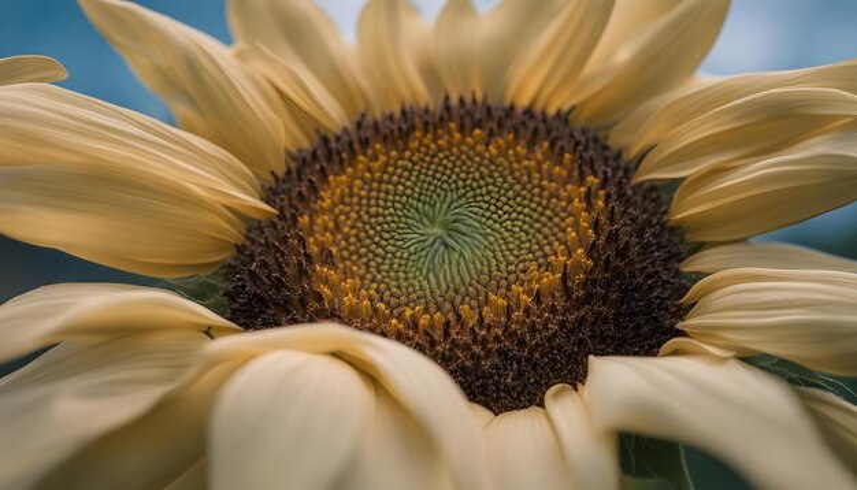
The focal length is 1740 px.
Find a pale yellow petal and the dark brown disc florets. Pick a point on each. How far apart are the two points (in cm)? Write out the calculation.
Pale yellow petal: pixel (299, 91), depth ≈ 40.5 cm
Dark brown disc florets: pixel (467, 245), depth ≈ 37.2 cm
Difference across the image ≈ 5.3 cm
Depth difference = 40.5 - 37.2 = 3.3 cm
Straight-line distance = sqrt(difference across the image^2 + depth difference^2) = sqrt(5.3^2 + 3.3^2) = 6.2 cm
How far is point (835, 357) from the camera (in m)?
0.30
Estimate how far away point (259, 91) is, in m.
0.40
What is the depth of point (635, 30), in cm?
41.1
